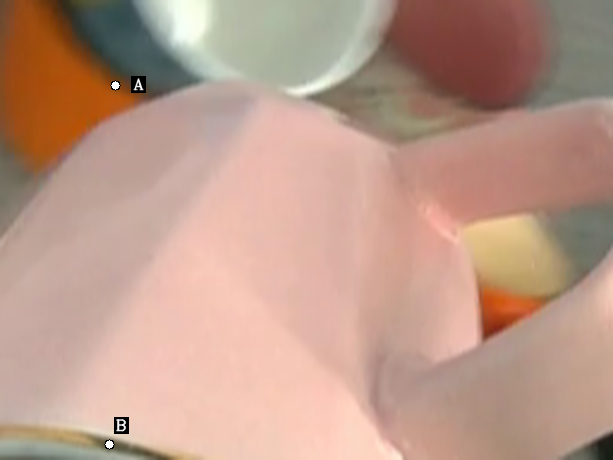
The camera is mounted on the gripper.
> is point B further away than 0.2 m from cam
No
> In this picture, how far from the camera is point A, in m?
0.343
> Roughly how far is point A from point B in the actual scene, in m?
0.267
